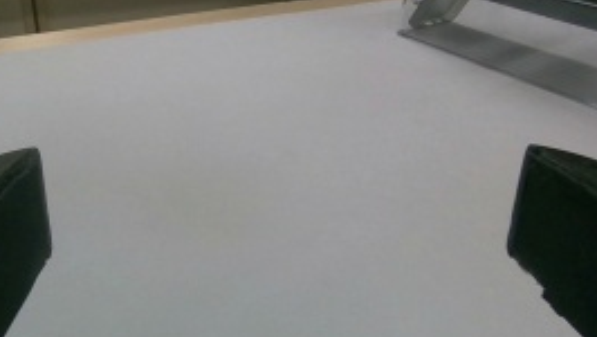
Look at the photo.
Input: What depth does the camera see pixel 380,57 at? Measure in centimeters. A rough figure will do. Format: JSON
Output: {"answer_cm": 45}
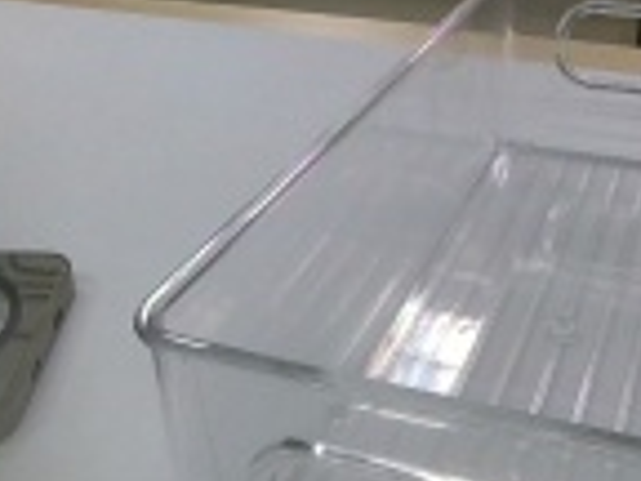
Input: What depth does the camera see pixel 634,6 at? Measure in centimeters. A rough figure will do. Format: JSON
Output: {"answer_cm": 34}
